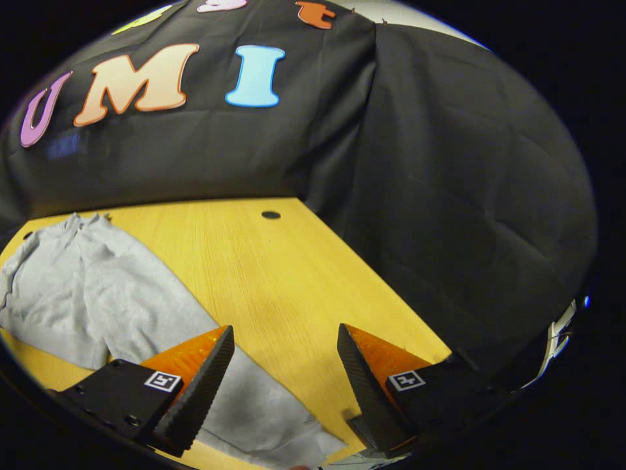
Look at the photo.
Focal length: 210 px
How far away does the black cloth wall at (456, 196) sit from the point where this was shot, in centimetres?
49.9 cm.

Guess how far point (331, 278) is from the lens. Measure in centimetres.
39.5 cm.

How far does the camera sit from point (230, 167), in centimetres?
59.4 cm.

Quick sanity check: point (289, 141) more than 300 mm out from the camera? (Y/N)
Y.

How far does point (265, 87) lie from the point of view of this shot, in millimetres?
499 mm.

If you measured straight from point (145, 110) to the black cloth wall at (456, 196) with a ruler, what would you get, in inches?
37.4 in.

